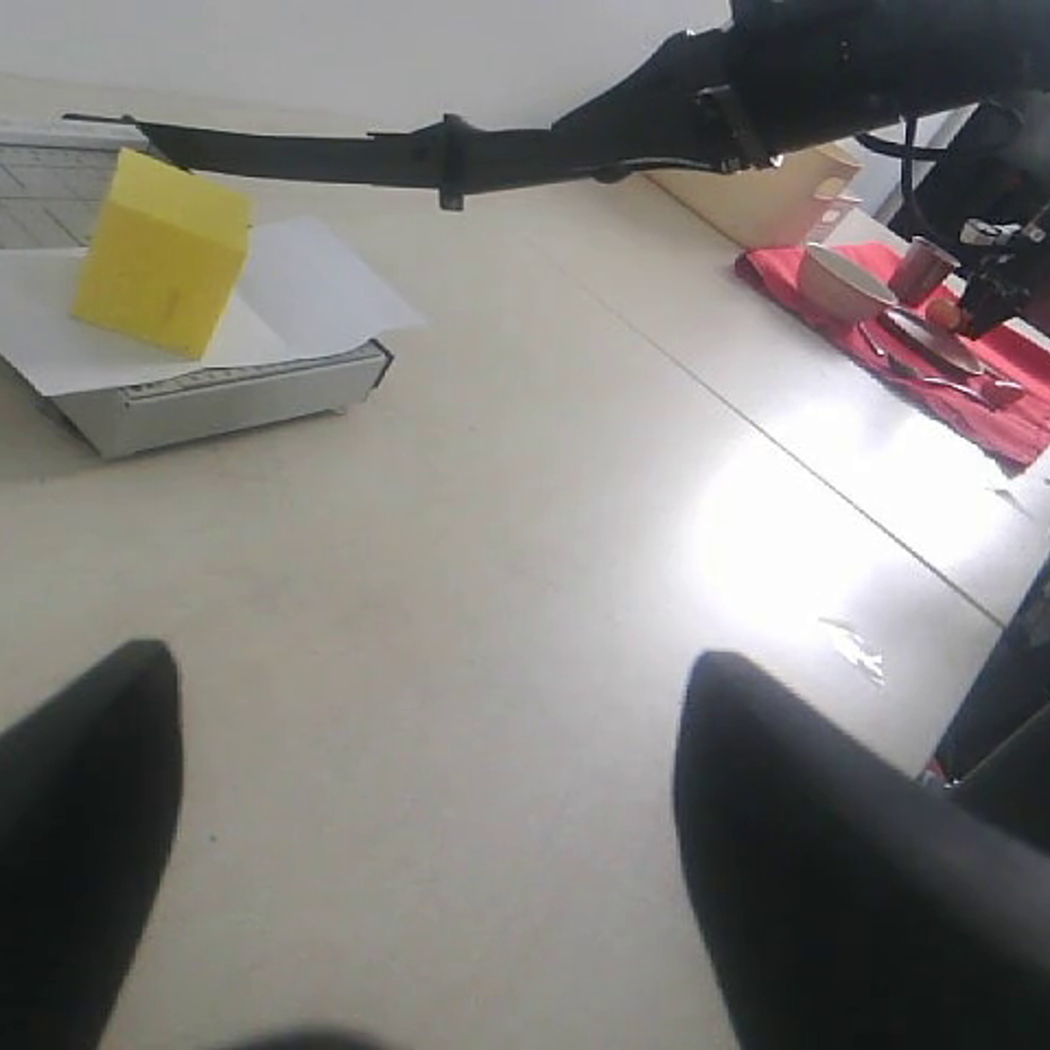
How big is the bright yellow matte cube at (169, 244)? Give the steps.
Actual span ≈ 8.0 cm
Edges: (137, 337), (194, 176)
Span in the image = √((194 − 137)² + (337 − 176)²) = 171 px
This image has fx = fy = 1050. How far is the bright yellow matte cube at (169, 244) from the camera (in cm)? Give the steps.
Distance = focal length × actual span ÷ span in the image = 1050 × 8.0 ÷ 171 = 49.1 cm
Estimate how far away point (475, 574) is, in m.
0.527
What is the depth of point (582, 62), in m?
1.189
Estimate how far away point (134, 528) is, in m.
0.440
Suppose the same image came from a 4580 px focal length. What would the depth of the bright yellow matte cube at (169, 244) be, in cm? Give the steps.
Distance = focal length × actual span ÷ span in the image = 4580 × 8.0 ÷ 171 = 214.3 cm
